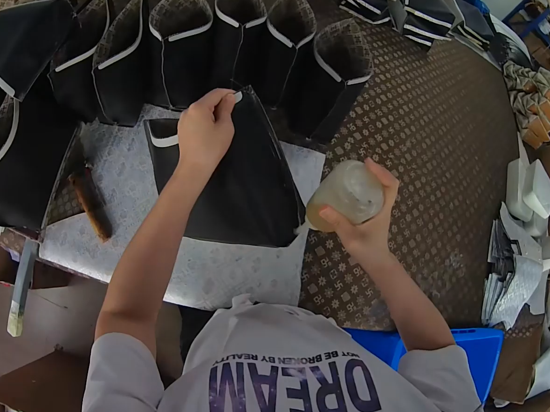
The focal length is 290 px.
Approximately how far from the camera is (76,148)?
23.84 inches

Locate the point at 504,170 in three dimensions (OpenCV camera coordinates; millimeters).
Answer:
(1075, -146, 1012)

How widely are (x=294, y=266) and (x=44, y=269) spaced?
1099 millimetres

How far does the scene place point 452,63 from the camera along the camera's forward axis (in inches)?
43.49

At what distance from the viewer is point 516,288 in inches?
29.46

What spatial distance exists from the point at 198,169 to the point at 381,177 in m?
0.219

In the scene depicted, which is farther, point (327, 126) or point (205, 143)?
point (327, 126)

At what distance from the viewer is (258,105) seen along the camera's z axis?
0.391 metres

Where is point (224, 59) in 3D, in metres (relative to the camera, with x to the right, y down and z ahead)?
(-0.123, -0.368, 0.645)

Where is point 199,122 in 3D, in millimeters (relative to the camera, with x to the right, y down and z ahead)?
(-92, -103, 332)

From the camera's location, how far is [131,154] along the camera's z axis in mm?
649

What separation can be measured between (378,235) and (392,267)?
2.30 inches

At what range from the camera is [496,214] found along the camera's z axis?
924 millimetres

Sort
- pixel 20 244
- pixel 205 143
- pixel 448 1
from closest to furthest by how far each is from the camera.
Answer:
1. pixel 205 143
2. pixel 20 244
3. pixel 448 1

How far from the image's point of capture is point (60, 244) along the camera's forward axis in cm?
55.3

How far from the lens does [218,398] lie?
8.68 inches

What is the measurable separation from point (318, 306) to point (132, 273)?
0.479 meters

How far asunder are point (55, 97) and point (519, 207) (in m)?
1.619

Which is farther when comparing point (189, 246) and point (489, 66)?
point (489, 66)

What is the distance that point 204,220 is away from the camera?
16.93 inches

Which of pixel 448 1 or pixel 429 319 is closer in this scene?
pixel 429 319

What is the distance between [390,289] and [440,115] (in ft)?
2.891

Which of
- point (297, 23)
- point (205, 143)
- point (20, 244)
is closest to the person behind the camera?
point (205, 143)
